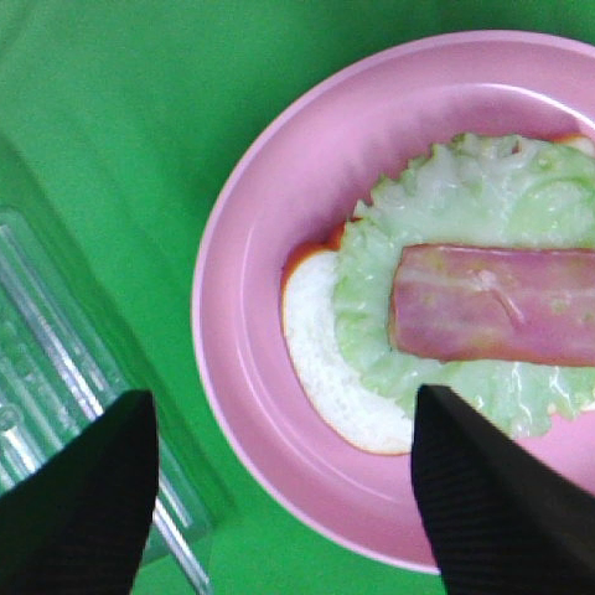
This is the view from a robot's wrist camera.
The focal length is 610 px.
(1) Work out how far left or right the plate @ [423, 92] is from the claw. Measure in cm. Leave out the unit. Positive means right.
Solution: 5.5
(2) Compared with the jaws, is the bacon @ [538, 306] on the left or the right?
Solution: right
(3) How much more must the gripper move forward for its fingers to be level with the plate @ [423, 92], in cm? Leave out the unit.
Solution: 13.4
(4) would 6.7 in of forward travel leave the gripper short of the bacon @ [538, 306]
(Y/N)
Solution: N
